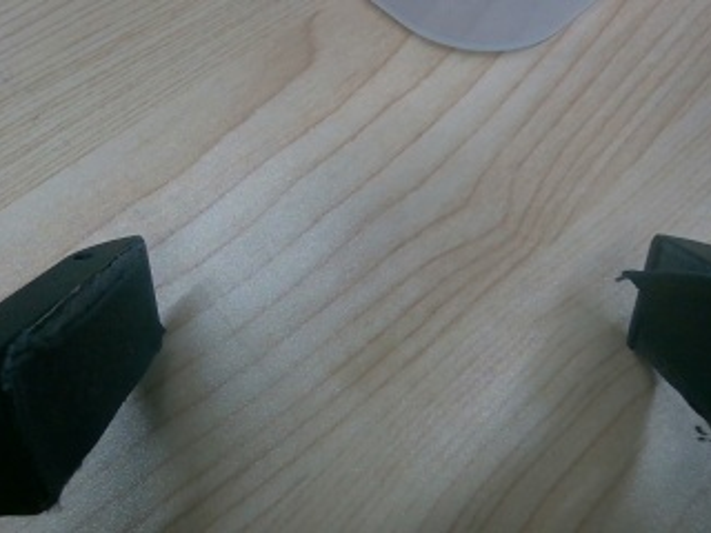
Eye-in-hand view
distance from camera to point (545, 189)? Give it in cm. Somewhere near 10.9 centimetres.
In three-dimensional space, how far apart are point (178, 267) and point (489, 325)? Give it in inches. roughly 2.6 inches
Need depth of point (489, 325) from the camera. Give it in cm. It's about 9.8 centimetres away.
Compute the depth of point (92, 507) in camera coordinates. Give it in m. Somewhere near 0.086 metres.
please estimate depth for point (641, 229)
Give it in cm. That's 10.6 centimetres.
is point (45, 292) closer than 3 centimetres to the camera Nope.
